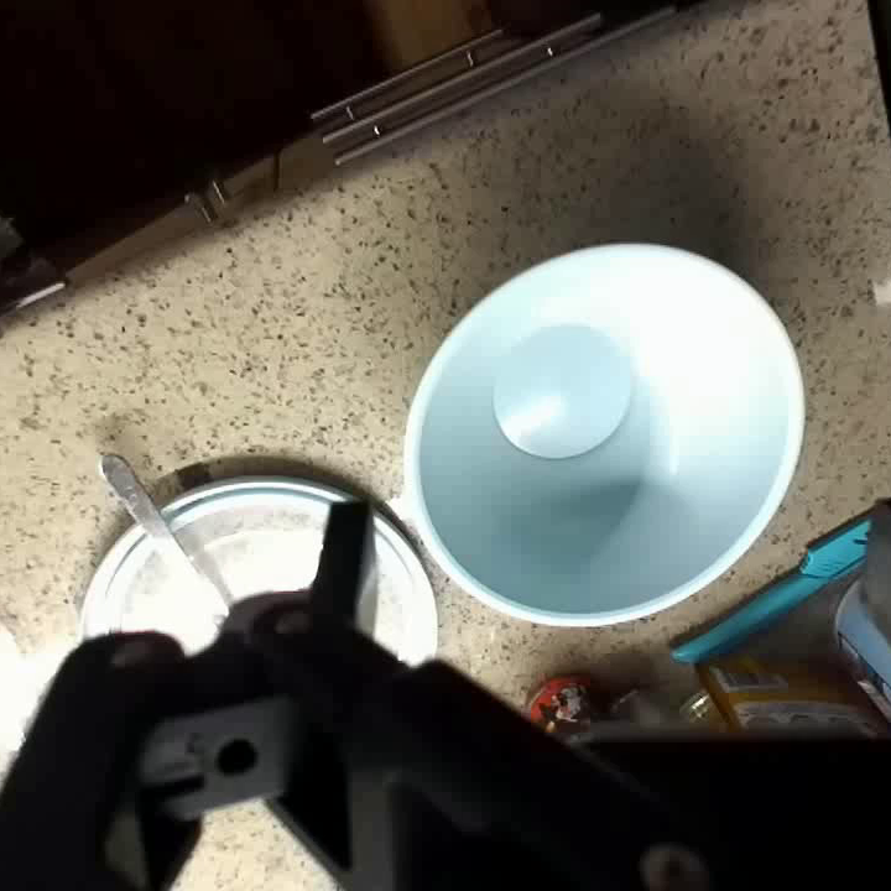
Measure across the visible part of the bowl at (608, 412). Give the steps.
True size ≈ 18.3 cm
Edges: (406, 434), (801, 434)
Size in the image = 801 - 406 = 395 px
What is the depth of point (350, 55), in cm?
120.0
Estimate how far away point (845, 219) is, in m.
0.469
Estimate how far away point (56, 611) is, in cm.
47.8
